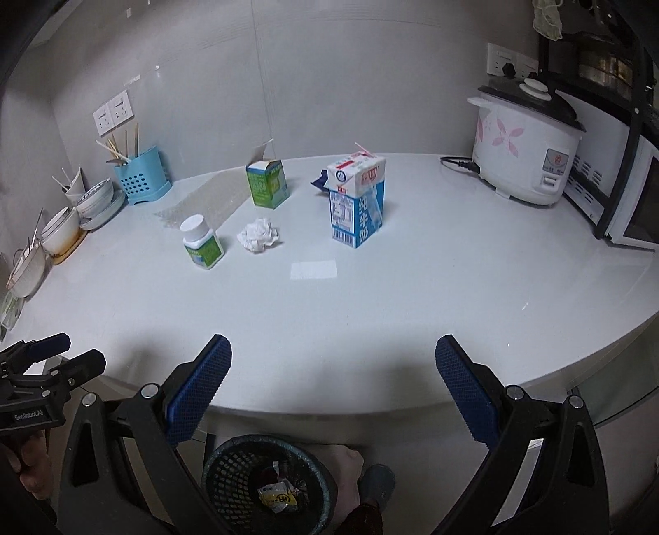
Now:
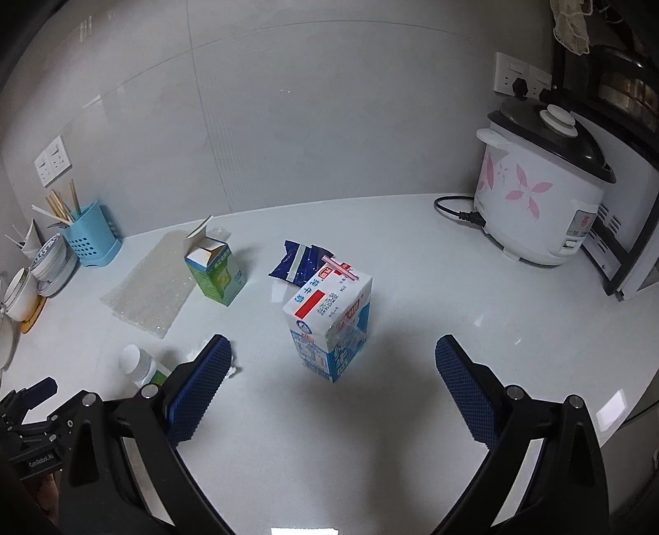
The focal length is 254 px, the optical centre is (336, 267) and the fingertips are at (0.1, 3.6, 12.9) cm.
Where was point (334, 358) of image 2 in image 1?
[358, 210]
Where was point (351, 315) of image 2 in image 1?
[371, 177]
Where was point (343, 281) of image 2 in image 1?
[367, 158]
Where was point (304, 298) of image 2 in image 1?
[342, 163]
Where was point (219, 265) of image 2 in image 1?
[273, 172]
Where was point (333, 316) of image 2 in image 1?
[360, 167]
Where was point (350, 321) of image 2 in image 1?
[370, 184]
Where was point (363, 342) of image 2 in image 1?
[379, 224]
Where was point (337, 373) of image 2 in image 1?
[359, 237]
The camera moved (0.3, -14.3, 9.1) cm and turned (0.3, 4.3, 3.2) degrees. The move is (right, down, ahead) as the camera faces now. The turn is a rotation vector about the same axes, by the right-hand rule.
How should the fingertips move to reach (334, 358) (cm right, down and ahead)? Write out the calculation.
Match in image 1: (358, 210)
Lens distortion: small
Corrected for the turn = (358, 210) rotated by (-0.3, -4.3, -3.2) degrees = (336, 211)
Shift in y = 211 - 358 = -147 px
Pixels from centre = 211 - 267 = -56 px
Depth = (focal length × move down - pixels from centre × move ahead) / shift = (254 × (-14.3) - (-56) × 9.1) / (-147) = (-3632.2 - (-509.6)) / (-147) = -3122.6 / (-147) = 21.2 cm
Right of the camera ≈ -0.2 cm
Down from the camera ≈ 7.9 cm
Offset = (right, down, depth) - fingertips = (-0.2, 7.9, 21.2) - (0.1, 3.6, 12.9) = (-0.3, 4.3, 8.3) cm
Is that point where the fingertips would close? no
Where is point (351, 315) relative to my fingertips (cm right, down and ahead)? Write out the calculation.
Match in image 1: (371, 177)
Lens distortion: small
Corrected for the turn = (371, 177) rotated by (-0.3, -4.3, -3.2) degrees = (347, 178)
Shift in y = 178 - 315 = -137 px
Pixels from centre = 178 - 267 = -89 px
Depth = (focal length × move down - pixels from centre × move ahead) / shift = (254 × (-14.3) - (-89) × 9.1) / (-137) = (-3632.2 - (-809.9)) / (-137) = -2822.3 / (-137) = 20.6 cm
Right of the camera = (x - centre x) × depth / focal length = (351 - 336) × 20.6 / 254 = 1.2 cm
Down from the camera = (y - centre y) × depth / focal length = (315 - 267) × 20.6 / 254 = 3.9 cm
Offset = (right, down, depth) - fingertips = (1.2, 3.9, 20.6) - (0.1, 3.6, 12.9) = (1.1, 0.3, 7.7) cm
Is that point where the fingertips would close? no
